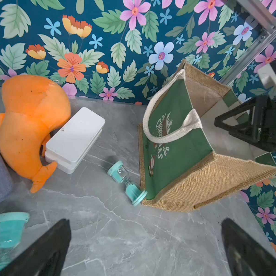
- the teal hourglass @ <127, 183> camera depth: 373 millimetres
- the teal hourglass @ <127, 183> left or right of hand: left
